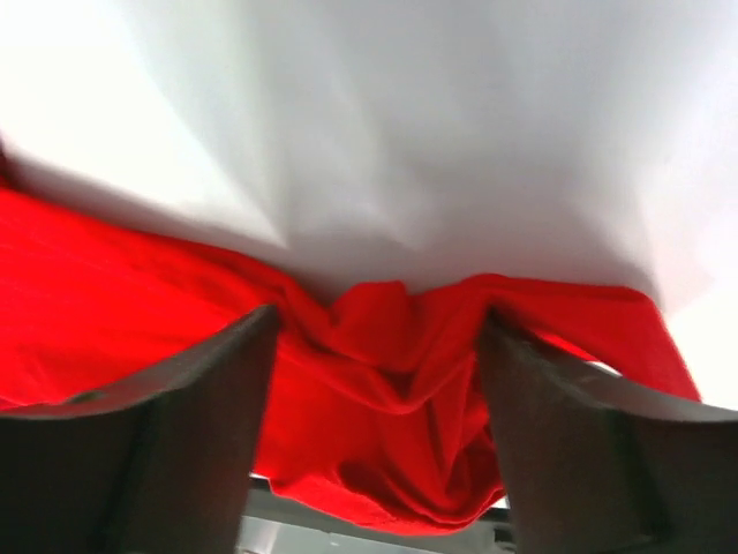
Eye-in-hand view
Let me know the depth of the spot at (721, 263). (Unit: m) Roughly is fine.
about 0.11 metres
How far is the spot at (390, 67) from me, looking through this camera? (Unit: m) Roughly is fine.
about 0.10 metres
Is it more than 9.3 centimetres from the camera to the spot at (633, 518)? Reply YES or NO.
NO
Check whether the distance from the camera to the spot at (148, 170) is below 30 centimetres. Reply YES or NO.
YES
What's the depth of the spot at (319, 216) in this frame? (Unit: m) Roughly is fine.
about 0.14 metres
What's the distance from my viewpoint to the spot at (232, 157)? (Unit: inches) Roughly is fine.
about 5 inches
